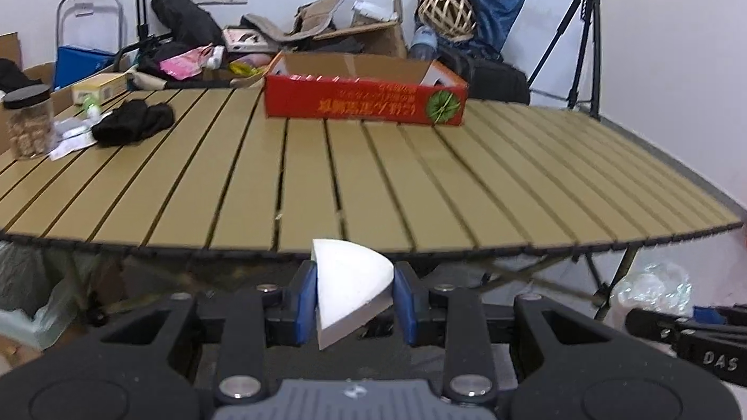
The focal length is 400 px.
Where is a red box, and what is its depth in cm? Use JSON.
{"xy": [306, 83], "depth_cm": 61.0}
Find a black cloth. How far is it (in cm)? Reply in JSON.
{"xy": [132, 122], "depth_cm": 49.4}
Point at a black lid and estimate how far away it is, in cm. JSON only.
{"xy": [29, 96], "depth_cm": 40.9}
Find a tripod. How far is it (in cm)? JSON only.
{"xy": [588, 0], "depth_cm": 109.0}
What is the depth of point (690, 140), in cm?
178.6
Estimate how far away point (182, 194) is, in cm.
39.2
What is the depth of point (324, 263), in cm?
14.4
